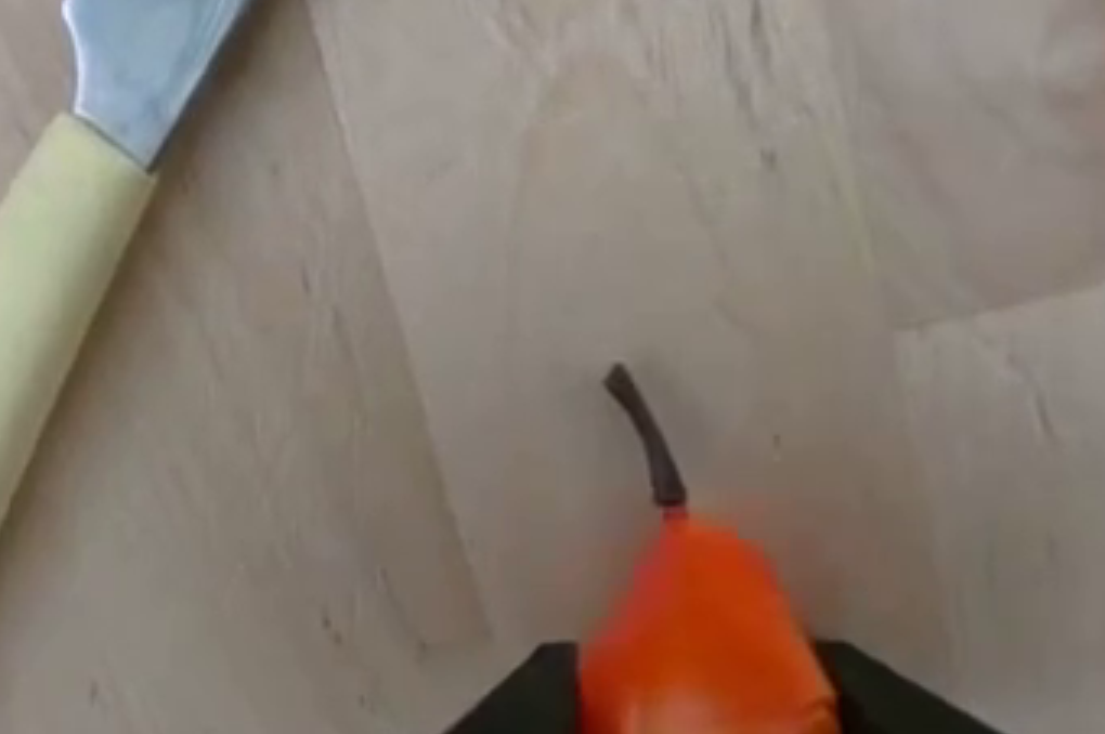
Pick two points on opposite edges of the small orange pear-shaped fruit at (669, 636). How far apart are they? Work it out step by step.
Physical size ≈ 1.9 cm
Edges: (593, 636), (804, 636)
Size in the image = 804 − 593 = 211 px
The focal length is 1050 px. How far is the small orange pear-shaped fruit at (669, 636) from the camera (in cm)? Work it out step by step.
Distance = focal length × physical size / size in the image = 1050 × 1.9 / 211 = 9.5 cm
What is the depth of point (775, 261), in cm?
10.0
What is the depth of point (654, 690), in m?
0.088
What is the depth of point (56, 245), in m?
0.103
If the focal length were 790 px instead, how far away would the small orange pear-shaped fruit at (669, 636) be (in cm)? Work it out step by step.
Distance = focal length × physical size / size in the image = 790 × 1.9 / 211 = 7.1 cm
